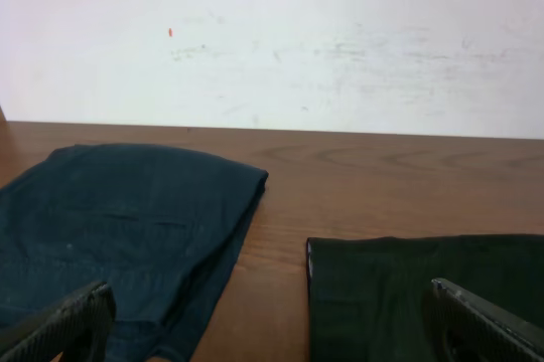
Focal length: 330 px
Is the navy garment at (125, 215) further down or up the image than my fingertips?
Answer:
up
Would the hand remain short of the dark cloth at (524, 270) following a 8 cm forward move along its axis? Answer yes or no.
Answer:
yes
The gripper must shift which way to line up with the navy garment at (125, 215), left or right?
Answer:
left
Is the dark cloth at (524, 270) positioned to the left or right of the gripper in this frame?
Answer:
right
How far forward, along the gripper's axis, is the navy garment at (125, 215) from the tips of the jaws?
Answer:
about 19.8 cm
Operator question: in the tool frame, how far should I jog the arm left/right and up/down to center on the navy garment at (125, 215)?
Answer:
left 14.1 cm, down 9.6 cm
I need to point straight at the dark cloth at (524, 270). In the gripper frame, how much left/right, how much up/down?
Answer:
right 24.1 cm, down 14.0 cm
